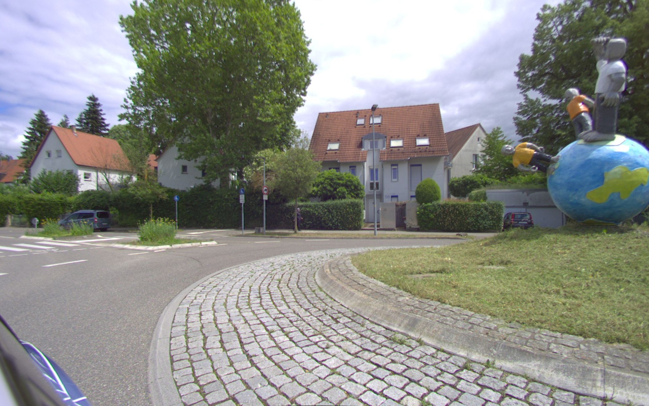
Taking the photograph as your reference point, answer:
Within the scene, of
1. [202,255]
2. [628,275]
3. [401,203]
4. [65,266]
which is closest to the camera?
[628,275]

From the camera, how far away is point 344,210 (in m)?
26.0

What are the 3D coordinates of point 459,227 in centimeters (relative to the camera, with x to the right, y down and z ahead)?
(1005, 181, 2418)

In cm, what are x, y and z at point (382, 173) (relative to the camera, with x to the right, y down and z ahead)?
(563, -243, 2998)

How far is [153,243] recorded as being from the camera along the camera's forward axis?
15443 millimetres

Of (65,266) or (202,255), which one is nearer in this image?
(65,266)

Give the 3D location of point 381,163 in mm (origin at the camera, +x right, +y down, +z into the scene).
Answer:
(5641, -3435, 30797)

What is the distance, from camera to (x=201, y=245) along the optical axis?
1592 cm

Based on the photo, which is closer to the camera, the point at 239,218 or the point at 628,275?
the point at 628,275

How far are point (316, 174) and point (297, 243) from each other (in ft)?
17.7

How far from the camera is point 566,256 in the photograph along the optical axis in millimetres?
5420

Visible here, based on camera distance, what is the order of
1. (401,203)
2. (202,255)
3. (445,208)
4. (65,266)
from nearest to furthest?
(65,266) < (202,255) < (445,208) < (401,203)

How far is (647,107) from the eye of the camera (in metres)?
21.6

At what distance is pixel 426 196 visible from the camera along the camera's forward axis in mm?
24771

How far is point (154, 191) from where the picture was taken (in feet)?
85.9

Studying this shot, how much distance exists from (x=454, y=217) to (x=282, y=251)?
15.8 metres

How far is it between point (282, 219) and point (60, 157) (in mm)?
33622

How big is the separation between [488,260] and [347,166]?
81.9ft

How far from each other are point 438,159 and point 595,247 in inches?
994

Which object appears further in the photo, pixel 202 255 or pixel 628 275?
pixel 202 255

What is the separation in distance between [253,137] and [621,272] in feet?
108

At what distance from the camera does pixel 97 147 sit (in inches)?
1837

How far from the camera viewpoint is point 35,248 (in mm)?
16302
